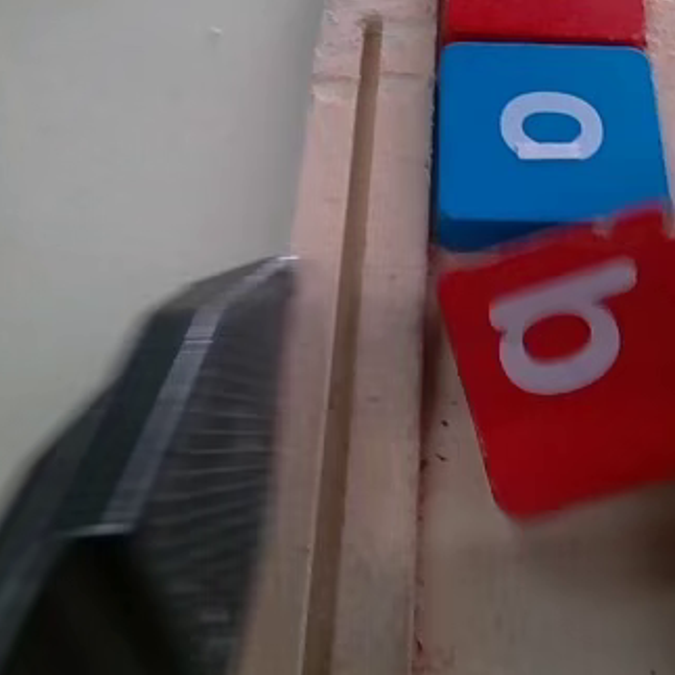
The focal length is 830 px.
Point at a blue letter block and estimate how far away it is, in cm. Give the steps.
Position in the image: (548, 128)
Endpoints: (437, 146), (661, 146)
Size in pixels = 661 - 437 = 224 px
Real size ≈ 3.2 cm
Depth = focal length * real size / size in pixels = 830 * 3.2 / 224 = 11.9 cm
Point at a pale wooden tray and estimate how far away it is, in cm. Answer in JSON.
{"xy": [427, 619], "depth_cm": 9.2}
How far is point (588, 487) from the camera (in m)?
0.091
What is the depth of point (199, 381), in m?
0.071
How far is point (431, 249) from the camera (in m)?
0.115
